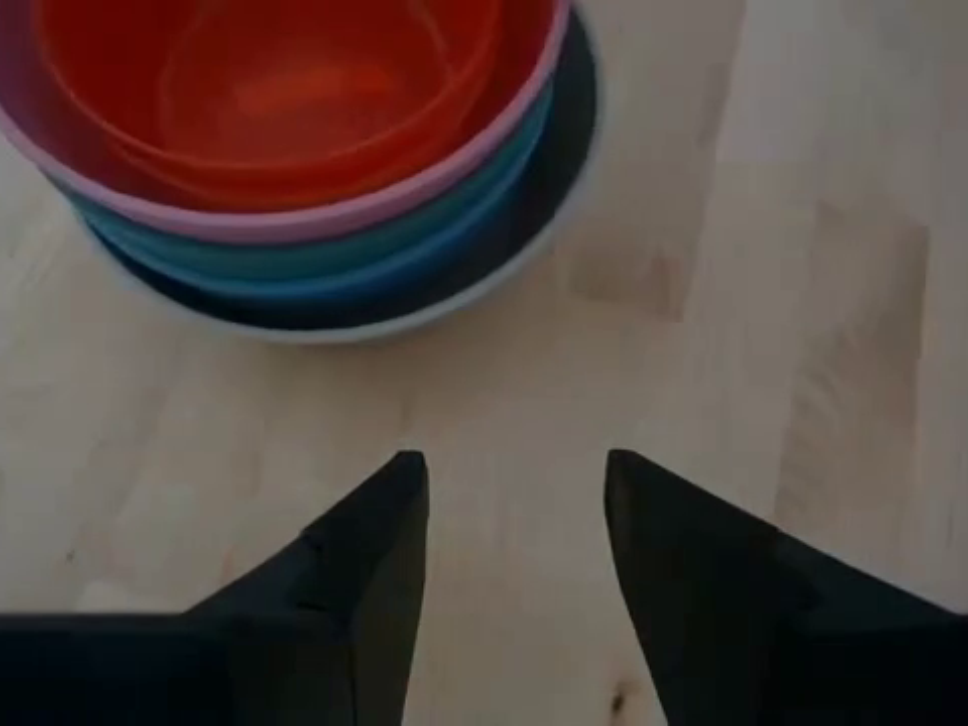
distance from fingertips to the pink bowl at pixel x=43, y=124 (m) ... 0.158
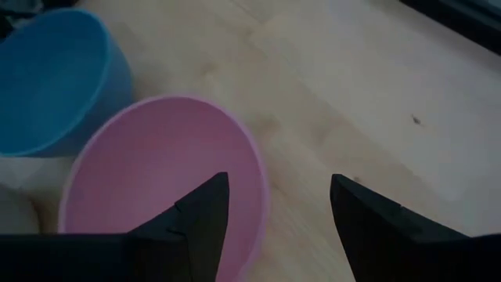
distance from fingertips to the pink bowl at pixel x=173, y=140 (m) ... 0.140
